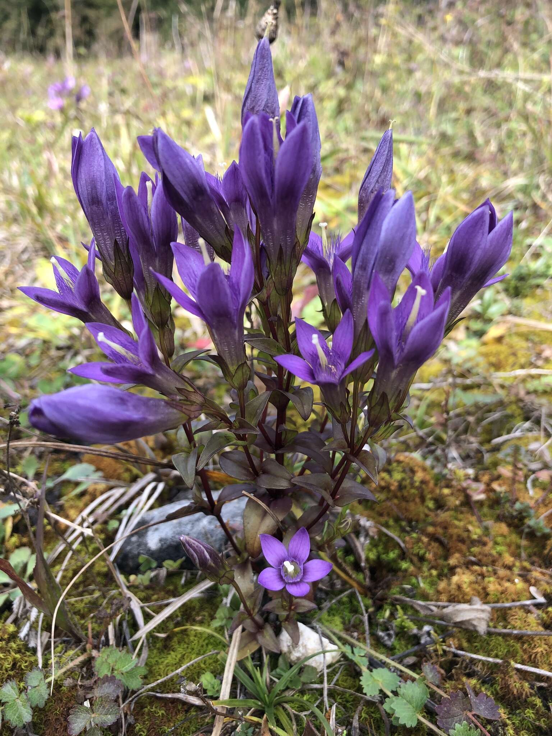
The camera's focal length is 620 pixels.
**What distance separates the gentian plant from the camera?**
About 18.2cm

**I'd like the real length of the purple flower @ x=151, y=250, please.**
About 5.3cm

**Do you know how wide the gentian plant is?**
About 13.6cm

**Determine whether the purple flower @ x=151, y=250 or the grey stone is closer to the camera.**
The purple flower

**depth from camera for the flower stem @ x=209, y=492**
About 20.0cm

